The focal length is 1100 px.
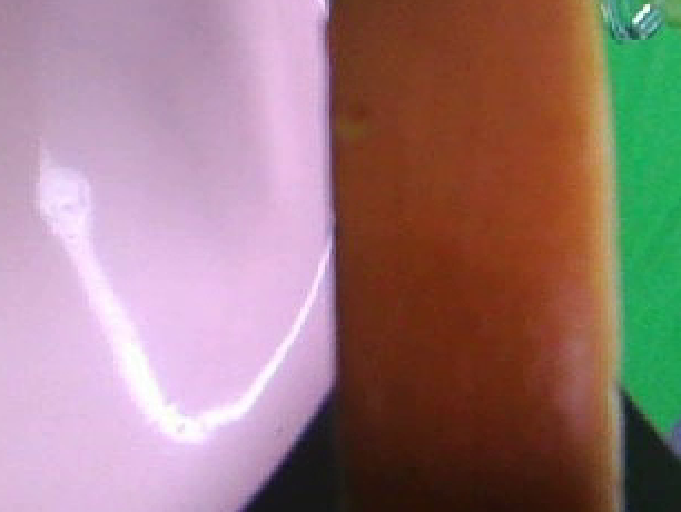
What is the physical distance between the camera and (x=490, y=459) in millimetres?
67

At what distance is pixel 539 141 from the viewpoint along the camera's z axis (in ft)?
0.21

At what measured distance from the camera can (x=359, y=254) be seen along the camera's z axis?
0.07 m

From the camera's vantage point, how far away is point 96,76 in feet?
0.73

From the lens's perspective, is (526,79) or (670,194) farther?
(670,194)

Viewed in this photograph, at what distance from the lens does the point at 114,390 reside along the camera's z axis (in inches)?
9.54

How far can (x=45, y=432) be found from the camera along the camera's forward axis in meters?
0.23

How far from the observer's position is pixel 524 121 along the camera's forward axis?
6.5 centimetres

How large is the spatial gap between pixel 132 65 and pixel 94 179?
2.4 cm

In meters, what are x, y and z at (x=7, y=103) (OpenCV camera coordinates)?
(-0.061, -0.029, 0.211)

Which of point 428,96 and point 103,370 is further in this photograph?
point 103,370

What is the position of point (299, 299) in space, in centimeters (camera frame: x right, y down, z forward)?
(-1.0, 1.1, 27.6)

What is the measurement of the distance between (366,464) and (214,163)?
0.603 feet

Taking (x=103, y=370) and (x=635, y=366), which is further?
(x=635, y=366)

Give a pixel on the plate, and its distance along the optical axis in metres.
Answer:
(5, 176), 0.213 metres

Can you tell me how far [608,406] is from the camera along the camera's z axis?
69 millimetres

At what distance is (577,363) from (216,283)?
194mm
